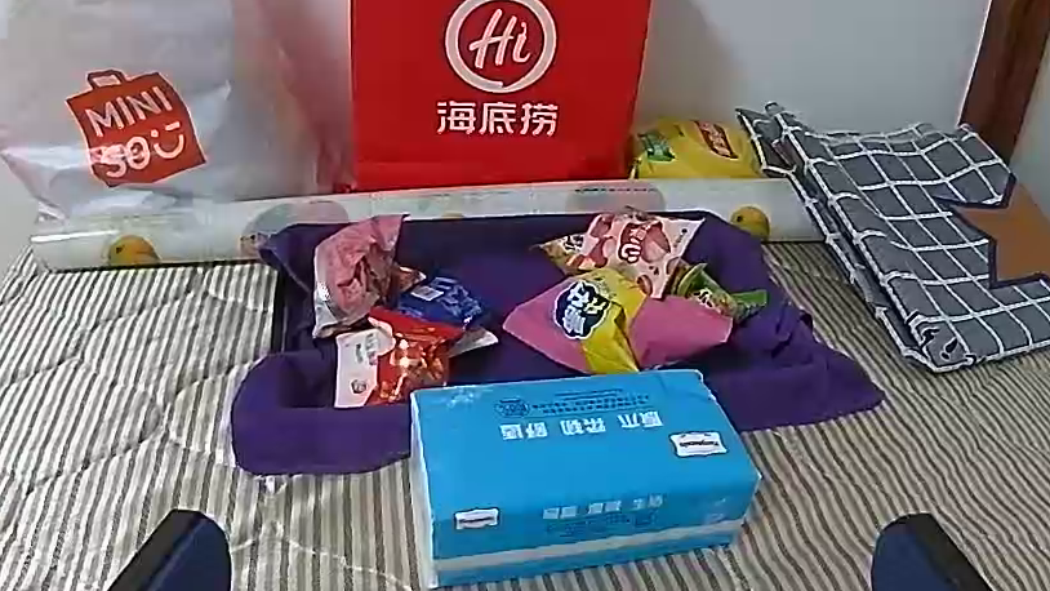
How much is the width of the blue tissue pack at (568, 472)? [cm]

9.3 centimetres

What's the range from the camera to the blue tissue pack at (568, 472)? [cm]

34.9 centimetres

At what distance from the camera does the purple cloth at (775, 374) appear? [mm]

456 millimetres

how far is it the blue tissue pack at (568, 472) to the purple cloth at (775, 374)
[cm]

16.8 centimetres

